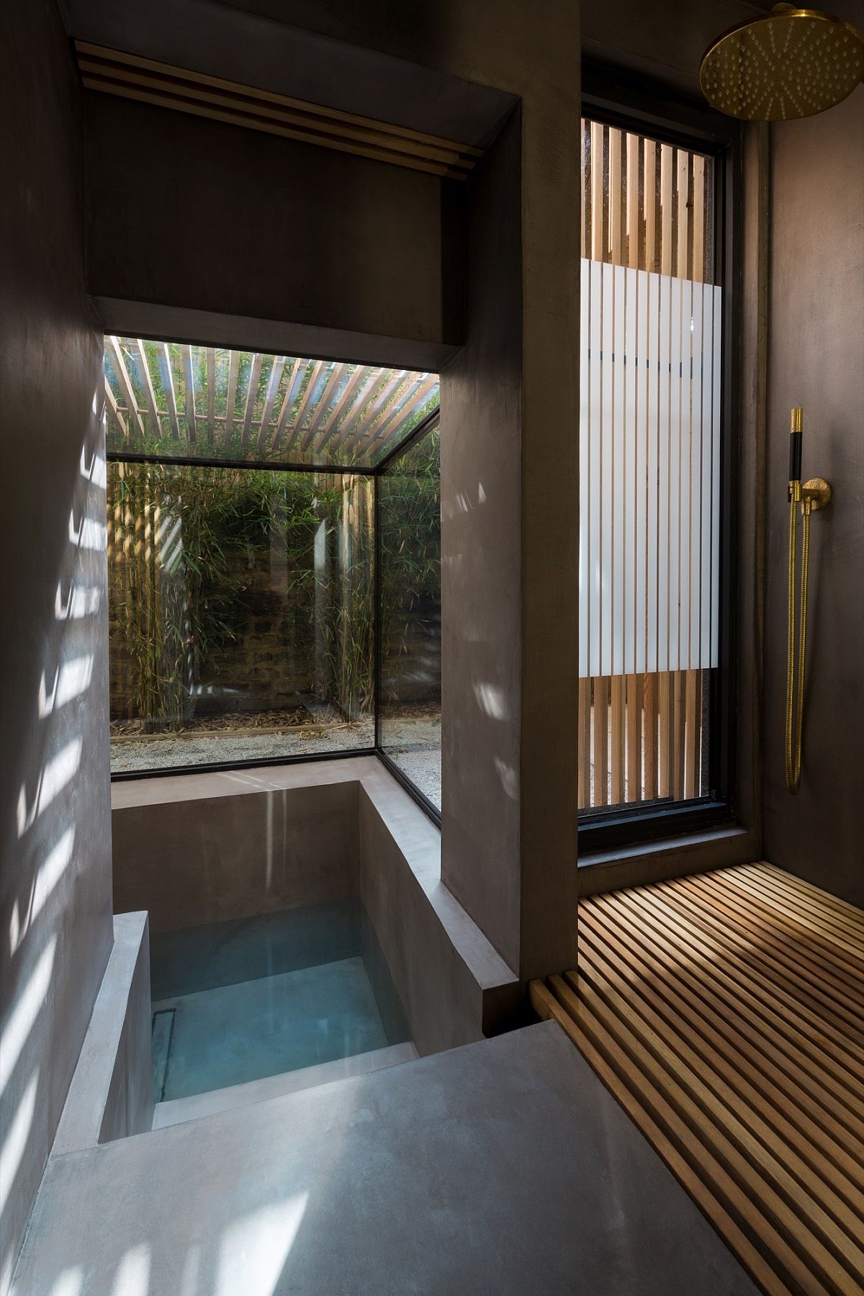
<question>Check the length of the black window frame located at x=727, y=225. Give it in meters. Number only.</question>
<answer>1.86</answer>
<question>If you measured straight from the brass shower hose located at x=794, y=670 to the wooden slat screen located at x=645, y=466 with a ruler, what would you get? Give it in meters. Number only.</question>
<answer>0.61</answer>
